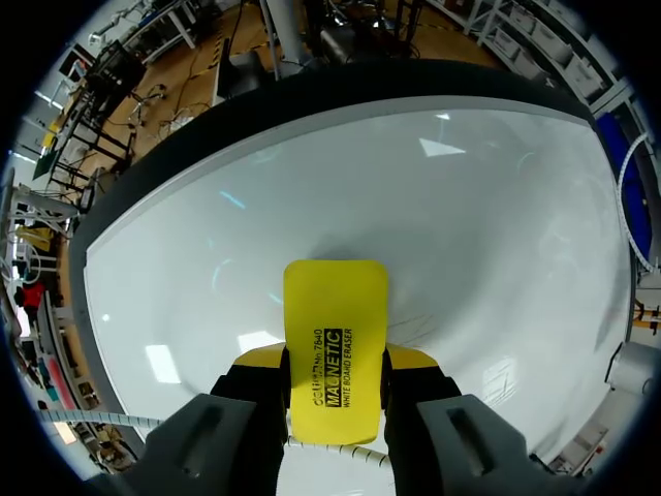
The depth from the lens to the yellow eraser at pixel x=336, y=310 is 9.0 cm.
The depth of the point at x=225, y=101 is 14.3 cm.
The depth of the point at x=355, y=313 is 9.0 cm.
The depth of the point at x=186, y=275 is 13.0 cm.
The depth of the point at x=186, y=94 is 106.6 cm.
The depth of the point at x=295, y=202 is 12.9 cm.
